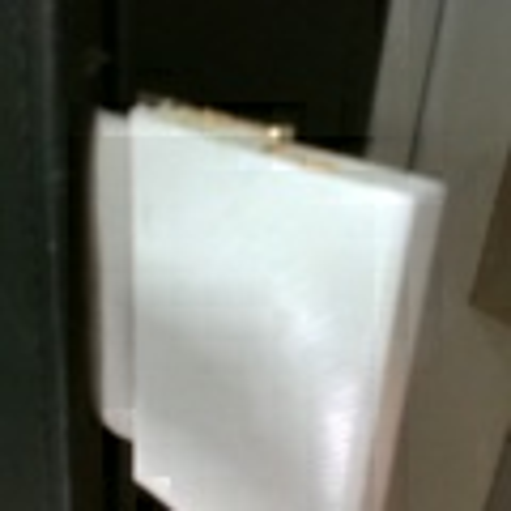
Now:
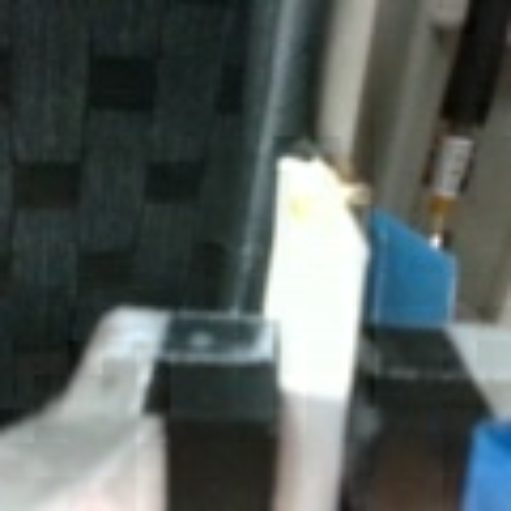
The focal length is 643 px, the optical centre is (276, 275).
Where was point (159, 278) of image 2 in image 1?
out of view
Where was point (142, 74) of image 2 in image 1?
out of view
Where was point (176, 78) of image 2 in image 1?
out of view
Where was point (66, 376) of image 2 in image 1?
out of view
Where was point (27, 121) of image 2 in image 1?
out of view
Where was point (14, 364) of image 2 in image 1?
out of view
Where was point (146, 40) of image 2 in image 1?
out of view
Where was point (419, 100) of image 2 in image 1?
out of view
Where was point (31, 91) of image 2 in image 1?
out of view
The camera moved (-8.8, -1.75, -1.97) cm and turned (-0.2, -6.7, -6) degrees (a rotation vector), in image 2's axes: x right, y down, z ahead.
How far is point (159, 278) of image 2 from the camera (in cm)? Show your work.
Same point in image 1: out of view, so can't triangulate
Estimated depth ≈ 42.1 cm
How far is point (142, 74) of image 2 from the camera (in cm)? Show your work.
Same point in image 1: out of view, so can't triangulate
Estimated depth ≈ 34.3 cm
